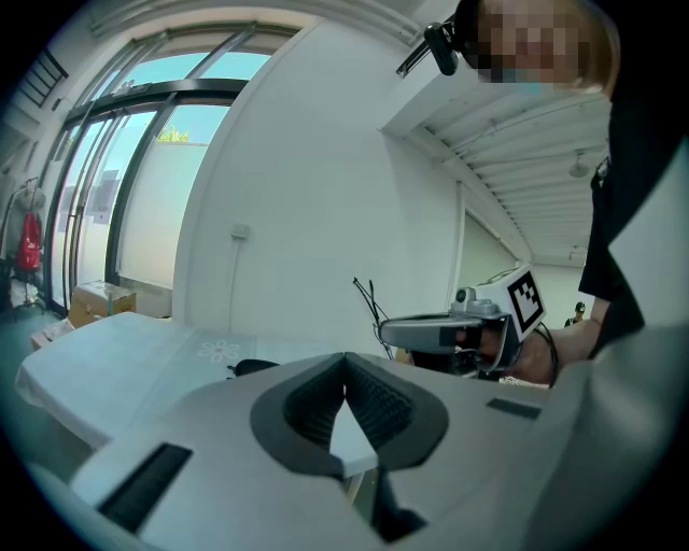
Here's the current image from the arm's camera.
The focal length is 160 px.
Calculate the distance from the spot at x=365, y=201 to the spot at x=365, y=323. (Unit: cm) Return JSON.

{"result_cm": 89.8}

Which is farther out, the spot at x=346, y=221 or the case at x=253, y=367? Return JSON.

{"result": "spot at x=346, y=221"}

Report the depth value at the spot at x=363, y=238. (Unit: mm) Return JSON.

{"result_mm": 1126}

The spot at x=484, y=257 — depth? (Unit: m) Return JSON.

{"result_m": 2.084}

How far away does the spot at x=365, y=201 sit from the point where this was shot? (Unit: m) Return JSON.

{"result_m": 1.112}

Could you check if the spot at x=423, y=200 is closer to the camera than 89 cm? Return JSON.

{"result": false}

